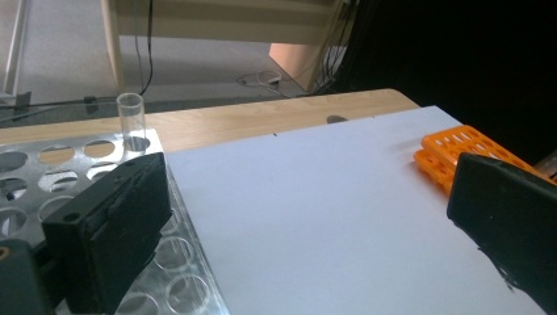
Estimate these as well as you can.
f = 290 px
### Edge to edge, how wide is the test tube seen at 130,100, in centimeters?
1.3 centimeters

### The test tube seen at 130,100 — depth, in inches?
7.2 inches

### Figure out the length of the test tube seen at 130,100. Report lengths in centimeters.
3.9 centimeters

